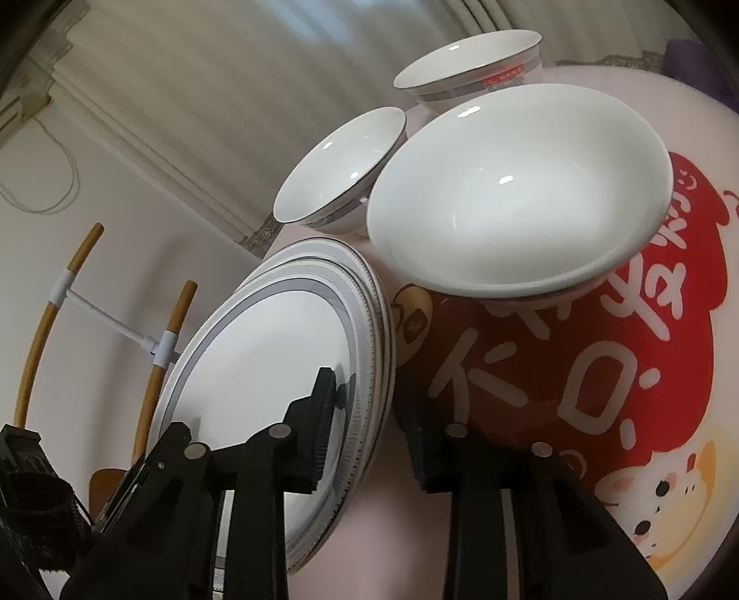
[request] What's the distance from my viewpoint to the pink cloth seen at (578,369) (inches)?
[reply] About 3.1 in
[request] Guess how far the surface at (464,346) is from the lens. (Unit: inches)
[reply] About 4.5 in
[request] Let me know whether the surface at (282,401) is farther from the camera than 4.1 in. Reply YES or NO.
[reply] YES
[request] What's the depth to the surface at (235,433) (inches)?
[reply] About 5.5 in
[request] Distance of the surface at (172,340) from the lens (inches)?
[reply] About 29.7 in
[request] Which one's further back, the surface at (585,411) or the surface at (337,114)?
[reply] The surface at (337,114)
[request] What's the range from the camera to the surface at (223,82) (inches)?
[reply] About 24.8 in
